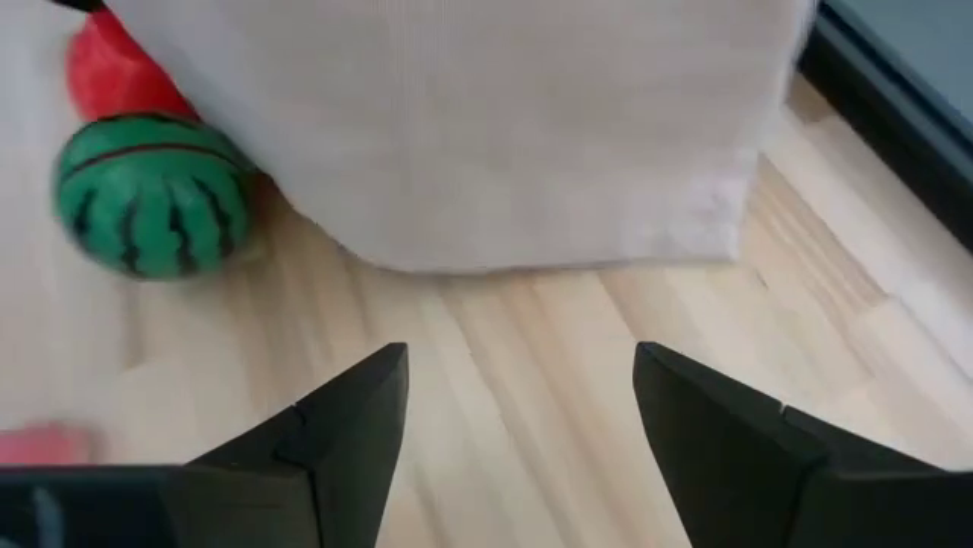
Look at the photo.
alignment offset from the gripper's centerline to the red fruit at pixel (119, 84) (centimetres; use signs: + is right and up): [-15.1, 5.9]
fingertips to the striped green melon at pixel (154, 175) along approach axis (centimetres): 6.8
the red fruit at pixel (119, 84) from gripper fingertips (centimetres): 19.3
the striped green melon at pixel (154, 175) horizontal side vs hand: left
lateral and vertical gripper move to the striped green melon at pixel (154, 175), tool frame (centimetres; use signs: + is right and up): [-12.1, 3.0]
